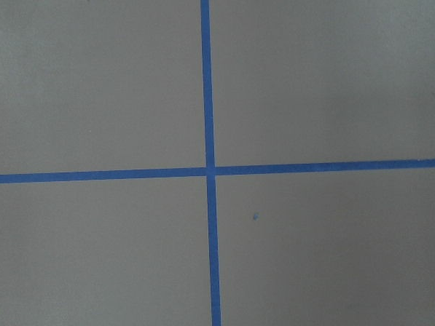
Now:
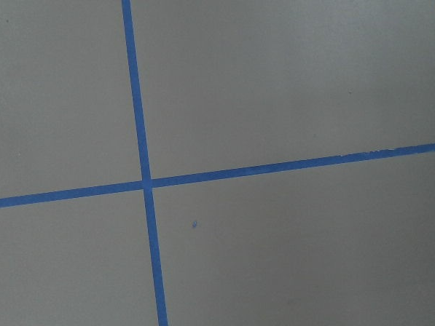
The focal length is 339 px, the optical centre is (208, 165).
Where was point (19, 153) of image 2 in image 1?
[90, 130]
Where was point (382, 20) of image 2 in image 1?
out of view
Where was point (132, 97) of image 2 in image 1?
[203, 83]
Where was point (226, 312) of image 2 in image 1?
[280, 309]
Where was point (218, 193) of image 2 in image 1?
[283, 187]
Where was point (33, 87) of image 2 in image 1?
[109, 67]
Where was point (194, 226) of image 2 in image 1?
[254, 218]
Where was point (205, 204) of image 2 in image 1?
[267, 197]
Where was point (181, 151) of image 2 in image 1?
[248, 141]
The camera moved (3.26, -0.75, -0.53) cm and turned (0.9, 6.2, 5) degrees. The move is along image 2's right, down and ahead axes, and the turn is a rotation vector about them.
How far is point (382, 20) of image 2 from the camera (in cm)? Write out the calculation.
Match in image 1: out of view, so can't triangulate
Estimated depth: about 42.9 cm
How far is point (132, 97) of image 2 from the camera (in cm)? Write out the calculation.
Match in image 1: (203, 83)
Lens distortion: small
Without the rotation = (203, 83) rotated by (-0.9, -6.2, -5) degrees = (159, 90)
Shift in x = 159 - 132 = 27 px
Pixels from centre = 159 - 208 = -49 px
Depth = (focal length * move right - pixels from centre * move ahead) / shift = (339 * 3.26 - (-49) * (-0.53)) / 27 = (1105.14 - 25.97) / 27 = 1079.17 / 27 = 40.0 cm
